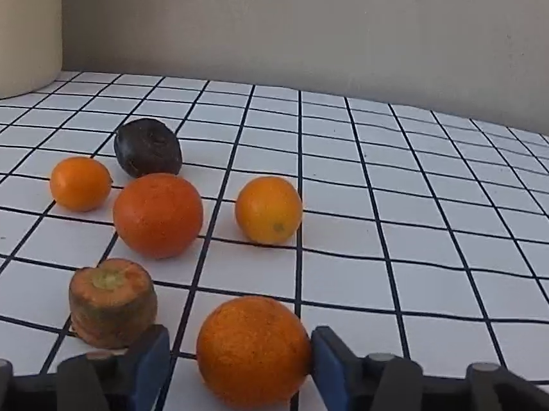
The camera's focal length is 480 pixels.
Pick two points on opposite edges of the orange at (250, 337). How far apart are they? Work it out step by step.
True span: about 3.5 cm
Edge pixels: (245, 296), (261, 409)
Span in the image = sqrt((261 - 245)^2 + (409 - 296)^2) = 114 px
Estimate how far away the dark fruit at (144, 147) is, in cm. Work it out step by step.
True span: about 4.0 cm
Edge pixels: (114, 151), (179, 144)
Span in the image = sqrt((179 - 114)^2 + (151 - 144)^2) = 65 px
Distance from the camera = focal length * true span / span in the image = 480 * 4.0 / 65 = 29.5 cm
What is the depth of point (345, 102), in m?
0.460
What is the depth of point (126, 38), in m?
0.494
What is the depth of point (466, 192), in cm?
32.0
